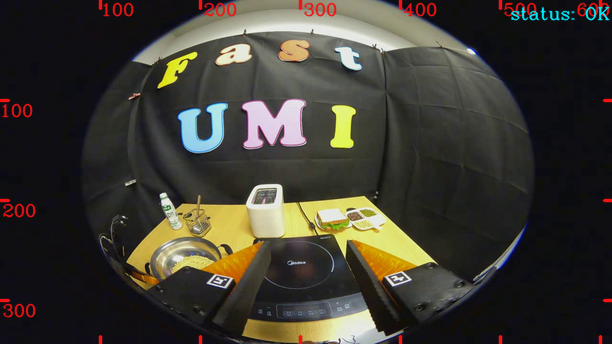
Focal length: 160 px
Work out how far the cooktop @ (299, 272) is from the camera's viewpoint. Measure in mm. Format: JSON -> {"value_mm": 320}
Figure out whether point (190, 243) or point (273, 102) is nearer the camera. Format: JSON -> {"value": "point (190, 243)"}
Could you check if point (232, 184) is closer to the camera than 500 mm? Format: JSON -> {"value": false}
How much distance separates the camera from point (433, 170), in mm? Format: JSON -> {"value_mm": 696}
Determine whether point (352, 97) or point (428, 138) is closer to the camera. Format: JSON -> {"value": "point (428, 138)"}
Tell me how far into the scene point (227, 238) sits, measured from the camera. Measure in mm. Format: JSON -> {"value_mm": 507}
